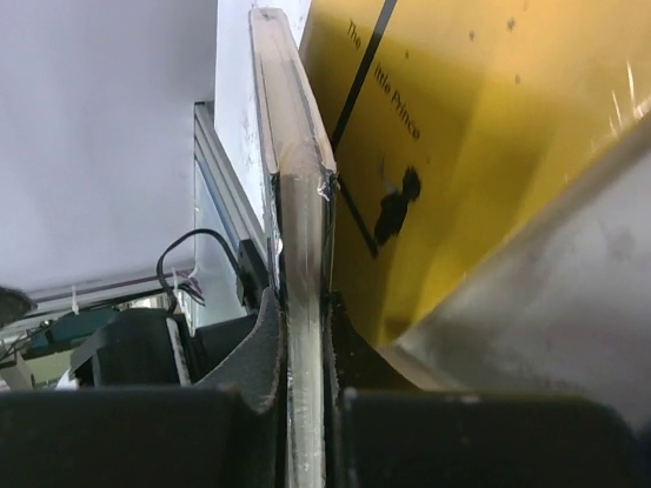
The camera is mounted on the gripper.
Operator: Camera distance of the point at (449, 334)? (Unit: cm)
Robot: around 19.0 cm
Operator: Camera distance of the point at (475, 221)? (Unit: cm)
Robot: around 14.4 cm
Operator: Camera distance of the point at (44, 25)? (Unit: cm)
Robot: around 41.7 cm
